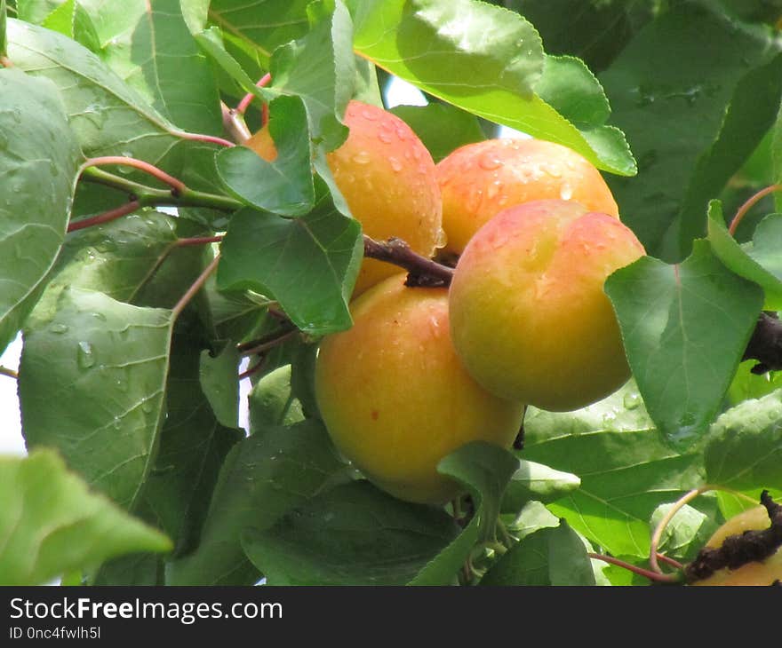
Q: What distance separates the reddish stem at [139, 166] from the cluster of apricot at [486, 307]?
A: roughly 83 mm
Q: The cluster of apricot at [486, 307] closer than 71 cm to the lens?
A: yes
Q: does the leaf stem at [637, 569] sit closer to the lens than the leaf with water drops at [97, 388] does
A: no
